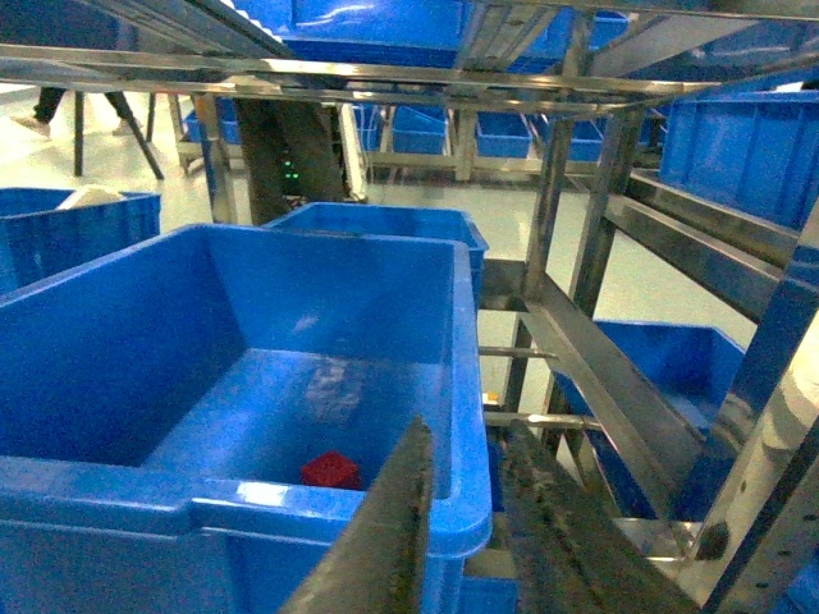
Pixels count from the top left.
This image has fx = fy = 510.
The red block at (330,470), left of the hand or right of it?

Left.

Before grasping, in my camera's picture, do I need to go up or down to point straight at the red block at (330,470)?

Down.

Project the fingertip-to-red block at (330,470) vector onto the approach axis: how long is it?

22.4cm.

